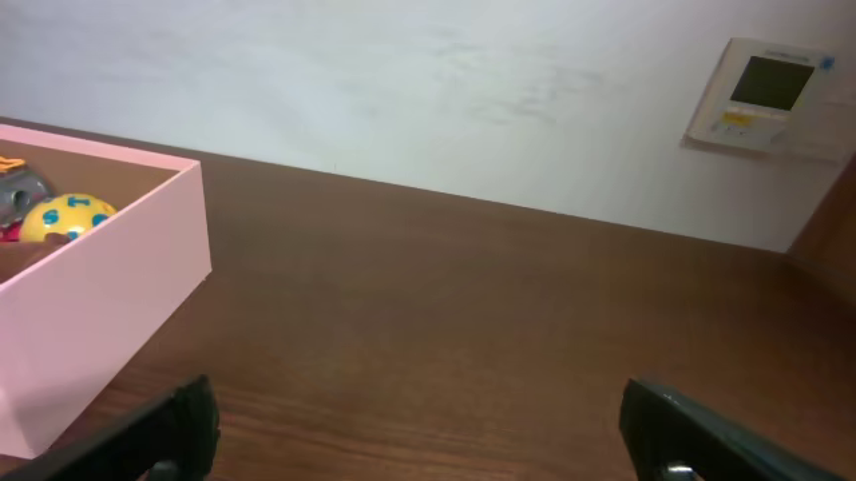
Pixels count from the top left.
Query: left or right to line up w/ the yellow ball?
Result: left
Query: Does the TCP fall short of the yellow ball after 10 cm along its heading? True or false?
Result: true
